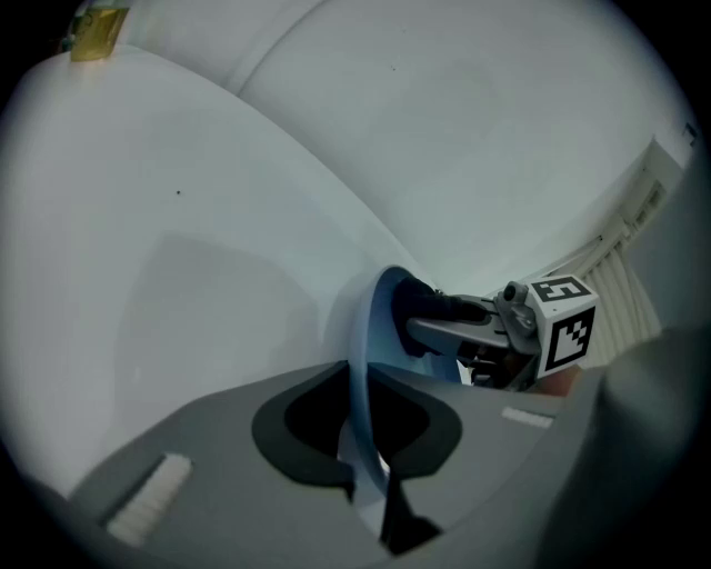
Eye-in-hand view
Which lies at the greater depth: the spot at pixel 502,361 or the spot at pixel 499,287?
The spot at pixel 499,287

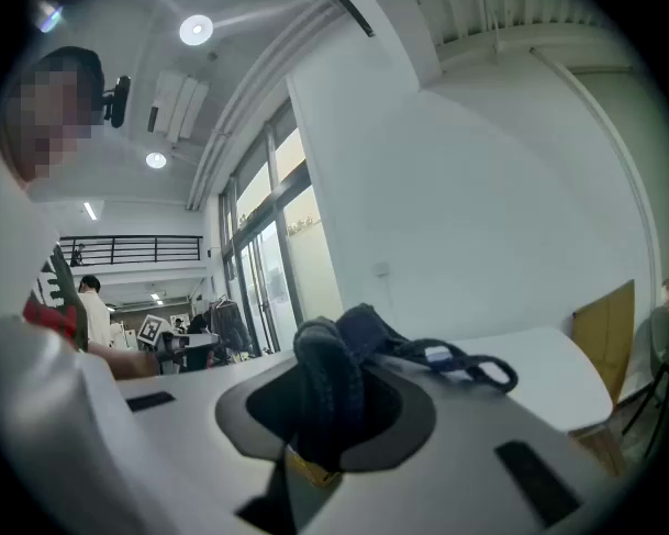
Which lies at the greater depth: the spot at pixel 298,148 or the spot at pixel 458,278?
The spot at pixel 298,148

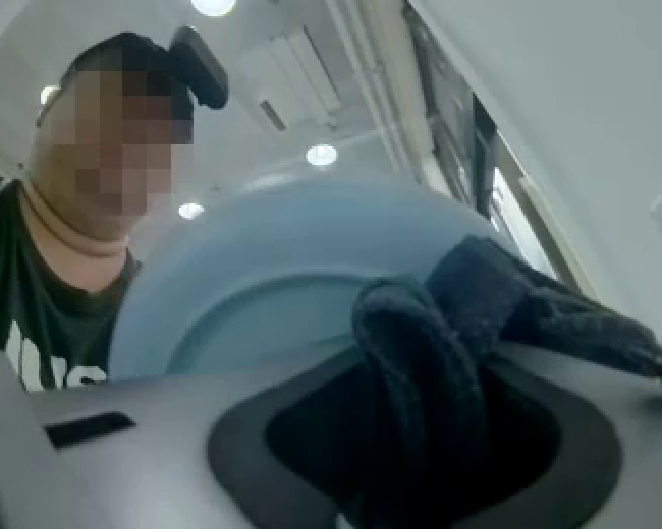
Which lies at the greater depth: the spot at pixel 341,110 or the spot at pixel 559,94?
The spot at pixel 341,110

